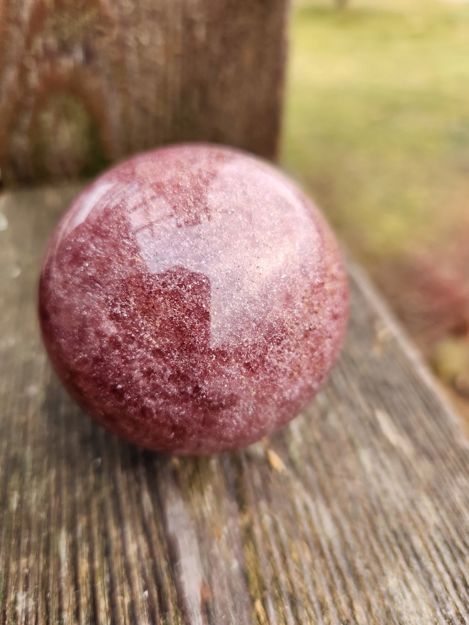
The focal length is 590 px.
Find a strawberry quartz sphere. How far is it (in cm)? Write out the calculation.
Position in the image: (194, 299)
Edges: (151, 449), (236, 151)
Size in pixels = √((236 - 151)² + (449 - 151)²) = 310 px
Real size ≈ 6.0 cm
Distance from the camera = focal length · real size / size in pixels = 590 · 6.0 / 310 = 11.4 cm
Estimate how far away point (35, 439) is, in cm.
13.9
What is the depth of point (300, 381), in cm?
11.9
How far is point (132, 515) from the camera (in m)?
0.128
